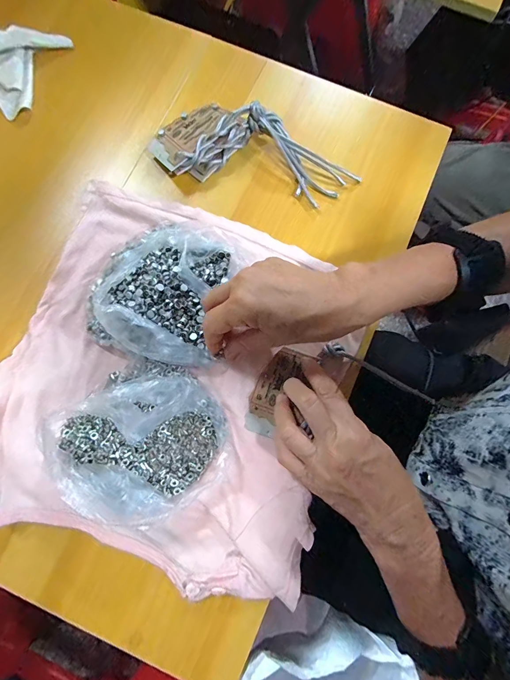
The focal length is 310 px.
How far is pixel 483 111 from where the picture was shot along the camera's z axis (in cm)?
84.4

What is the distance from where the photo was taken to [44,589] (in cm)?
26.8

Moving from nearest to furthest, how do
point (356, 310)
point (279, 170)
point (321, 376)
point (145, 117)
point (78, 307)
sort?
point (356, 310), point (321, 376), point (78, 307), point (279, 170), point (145, 117)

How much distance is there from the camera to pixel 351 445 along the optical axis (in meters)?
0.233

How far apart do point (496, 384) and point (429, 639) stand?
207 mm

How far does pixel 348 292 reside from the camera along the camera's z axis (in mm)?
230

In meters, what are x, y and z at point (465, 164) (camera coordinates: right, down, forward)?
(0.318, -0.265, 0.477)

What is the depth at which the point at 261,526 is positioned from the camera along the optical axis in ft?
0.898

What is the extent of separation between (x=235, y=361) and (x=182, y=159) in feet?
0.675

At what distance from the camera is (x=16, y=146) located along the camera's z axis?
1.159 ft

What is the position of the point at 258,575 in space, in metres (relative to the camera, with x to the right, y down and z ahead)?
(0.003, 0.199, 0.266)

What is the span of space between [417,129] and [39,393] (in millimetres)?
487

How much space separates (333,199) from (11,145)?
1.192 ft

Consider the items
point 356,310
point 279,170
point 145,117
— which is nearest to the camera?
point 356,310

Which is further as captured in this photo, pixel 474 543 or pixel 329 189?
pixel 329 189

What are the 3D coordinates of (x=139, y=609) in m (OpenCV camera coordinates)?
(-0.098, 0.227, 0.266)

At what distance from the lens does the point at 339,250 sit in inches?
12.77

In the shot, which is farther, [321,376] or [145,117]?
[145,117]

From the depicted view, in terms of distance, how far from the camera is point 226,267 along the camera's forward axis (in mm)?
309

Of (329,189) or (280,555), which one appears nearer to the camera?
(280,555)

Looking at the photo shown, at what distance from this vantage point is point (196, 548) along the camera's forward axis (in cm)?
27.3

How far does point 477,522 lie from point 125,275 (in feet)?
1.188

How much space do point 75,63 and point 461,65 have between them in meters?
0.681
